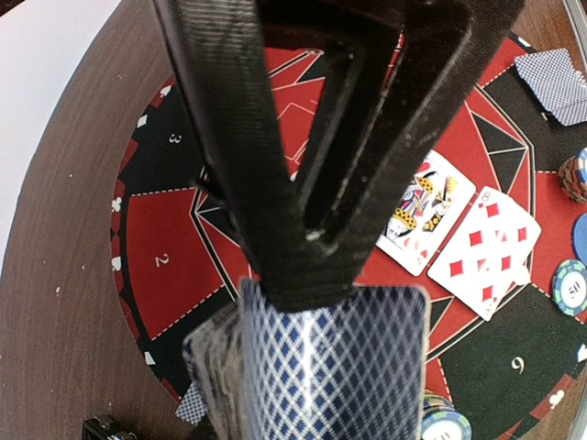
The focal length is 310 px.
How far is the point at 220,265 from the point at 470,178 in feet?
0.678

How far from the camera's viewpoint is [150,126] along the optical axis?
282 millimetres

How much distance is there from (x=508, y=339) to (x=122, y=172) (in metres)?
0.375

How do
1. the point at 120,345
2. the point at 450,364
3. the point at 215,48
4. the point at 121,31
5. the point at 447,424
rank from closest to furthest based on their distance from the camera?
the point at 215,48
the point at 447,424
the point at 450,364
the point at 120,345
the point at 121,31

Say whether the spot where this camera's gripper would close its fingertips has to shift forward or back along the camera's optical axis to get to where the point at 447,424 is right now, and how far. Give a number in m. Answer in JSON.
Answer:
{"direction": "forward", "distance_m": 0.053}

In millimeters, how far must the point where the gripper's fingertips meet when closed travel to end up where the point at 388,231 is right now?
140

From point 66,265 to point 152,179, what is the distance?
150 mm

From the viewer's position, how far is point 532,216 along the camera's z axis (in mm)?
195

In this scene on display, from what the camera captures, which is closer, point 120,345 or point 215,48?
point 215,48

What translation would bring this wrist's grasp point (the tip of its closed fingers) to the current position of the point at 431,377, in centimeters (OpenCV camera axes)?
(9.0, 5.3, 9.5)

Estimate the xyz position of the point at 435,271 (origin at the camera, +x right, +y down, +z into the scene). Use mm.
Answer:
(93, 30, 201)

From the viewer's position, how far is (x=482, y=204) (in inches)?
7.96

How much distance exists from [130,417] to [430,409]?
0.260 metres

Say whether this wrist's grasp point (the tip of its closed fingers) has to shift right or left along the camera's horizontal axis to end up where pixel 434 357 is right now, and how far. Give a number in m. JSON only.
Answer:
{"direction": "right", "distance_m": 0.092}

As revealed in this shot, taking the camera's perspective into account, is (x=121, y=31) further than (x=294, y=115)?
Yes

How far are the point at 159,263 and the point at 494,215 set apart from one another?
27.2cm

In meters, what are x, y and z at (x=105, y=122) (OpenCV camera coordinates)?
(-0.238, -0.129, 0.306)

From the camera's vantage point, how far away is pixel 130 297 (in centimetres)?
24.5

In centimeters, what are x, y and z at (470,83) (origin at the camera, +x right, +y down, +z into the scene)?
(3.0, -2.6, 4.5)

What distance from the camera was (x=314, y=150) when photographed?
0.076 meters

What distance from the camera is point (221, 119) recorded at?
36 millimetres

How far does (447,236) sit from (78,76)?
53.3 cm

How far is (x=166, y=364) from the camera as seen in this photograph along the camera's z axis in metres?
0.226

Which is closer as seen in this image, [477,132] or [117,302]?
[477,132]

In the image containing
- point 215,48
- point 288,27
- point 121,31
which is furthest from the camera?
point 121,31

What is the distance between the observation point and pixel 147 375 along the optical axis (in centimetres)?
23.0

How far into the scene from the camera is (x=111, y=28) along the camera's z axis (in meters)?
0.364
